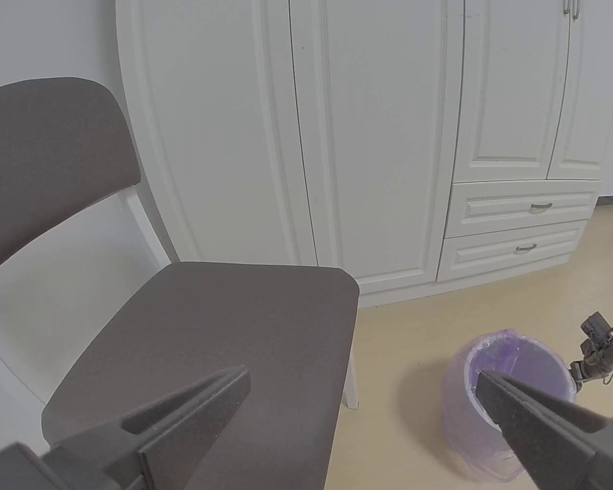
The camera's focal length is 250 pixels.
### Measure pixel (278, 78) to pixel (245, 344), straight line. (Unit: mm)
511 mm

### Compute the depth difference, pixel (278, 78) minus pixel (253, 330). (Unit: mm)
190 mm farther.

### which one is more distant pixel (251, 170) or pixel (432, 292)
Pixel (432, 292) is more distant.

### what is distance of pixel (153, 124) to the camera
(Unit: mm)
The camera is 526 mm from pixel (153, 124).

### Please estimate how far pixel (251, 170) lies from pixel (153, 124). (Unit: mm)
It's about 261 mm.

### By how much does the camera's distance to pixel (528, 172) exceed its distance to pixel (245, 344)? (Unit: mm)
Depth difference is 301 mm.

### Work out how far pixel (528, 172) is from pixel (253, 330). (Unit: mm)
My estimate is 879 mm.

